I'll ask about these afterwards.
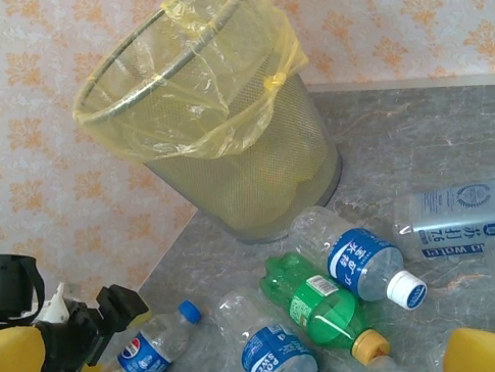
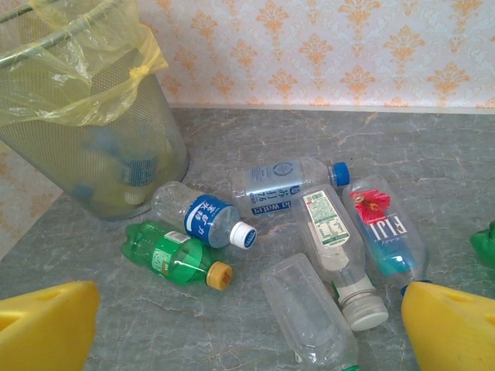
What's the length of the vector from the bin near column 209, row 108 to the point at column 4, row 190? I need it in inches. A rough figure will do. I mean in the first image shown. I'd say 16 inches.
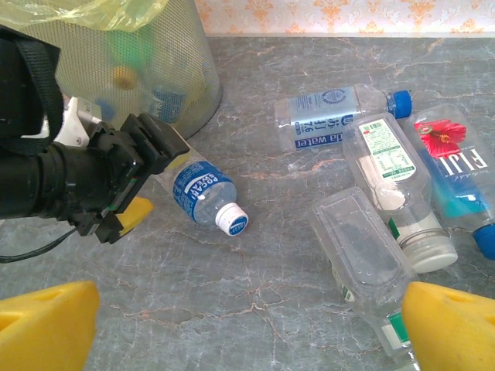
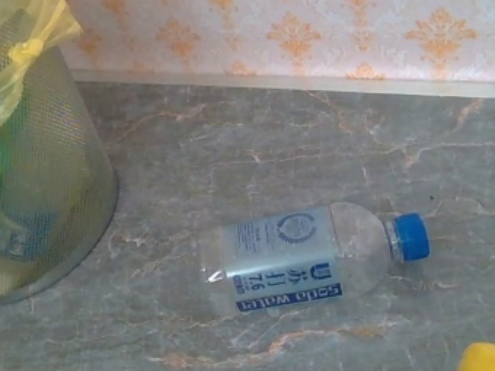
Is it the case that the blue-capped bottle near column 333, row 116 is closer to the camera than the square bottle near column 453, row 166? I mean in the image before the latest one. no
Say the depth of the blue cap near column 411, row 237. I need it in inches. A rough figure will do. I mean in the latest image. Estimated at 16 inches.
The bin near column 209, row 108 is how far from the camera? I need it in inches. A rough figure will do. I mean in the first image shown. 15 inches.
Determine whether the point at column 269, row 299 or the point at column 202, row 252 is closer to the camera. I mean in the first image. The point at column 269, row 299 is closest.
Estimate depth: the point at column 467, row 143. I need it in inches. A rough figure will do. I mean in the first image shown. The camera is 19 inches from the point at column 467, row 143.
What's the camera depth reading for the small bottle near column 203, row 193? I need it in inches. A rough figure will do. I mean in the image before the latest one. 13 inches, roughly.
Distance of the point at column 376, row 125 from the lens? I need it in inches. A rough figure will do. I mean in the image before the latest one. 12 inches, roughly.
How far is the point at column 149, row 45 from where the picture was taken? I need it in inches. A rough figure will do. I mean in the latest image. 27 inches.
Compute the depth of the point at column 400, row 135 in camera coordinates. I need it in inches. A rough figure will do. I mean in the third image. Approximately 12 inches.
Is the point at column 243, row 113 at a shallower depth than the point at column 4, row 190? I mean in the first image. yes
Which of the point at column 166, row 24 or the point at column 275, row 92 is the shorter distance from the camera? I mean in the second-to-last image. The point at column 166, row 24, I think.
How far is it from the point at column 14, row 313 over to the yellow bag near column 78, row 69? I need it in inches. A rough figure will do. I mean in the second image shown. That's roughly 12 inches.
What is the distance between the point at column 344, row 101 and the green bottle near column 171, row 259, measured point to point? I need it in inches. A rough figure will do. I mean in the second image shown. roughly 17 inches
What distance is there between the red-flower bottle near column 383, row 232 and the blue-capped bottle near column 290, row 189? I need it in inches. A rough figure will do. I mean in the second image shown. Around 5 inches.
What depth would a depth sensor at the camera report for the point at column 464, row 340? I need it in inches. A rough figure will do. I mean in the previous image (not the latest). It's about 3 inches away.
